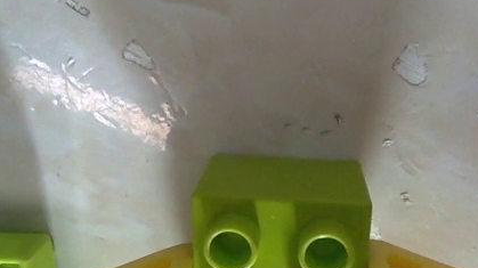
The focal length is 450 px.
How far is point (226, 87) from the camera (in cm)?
9.2
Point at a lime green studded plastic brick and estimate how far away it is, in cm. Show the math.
Pixel: (281, 224)
Edge pixels: (194, 260), (367, 260)
Apparent size = 367 - 194 = 173 px
Physical size ~ 3.1 cm
Depth = focal length * physical size / apparent size = 450 * 3.1 / 173 = 8.1 cm
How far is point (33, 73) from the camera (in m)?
0.095
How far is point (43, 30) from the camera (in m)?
0.093
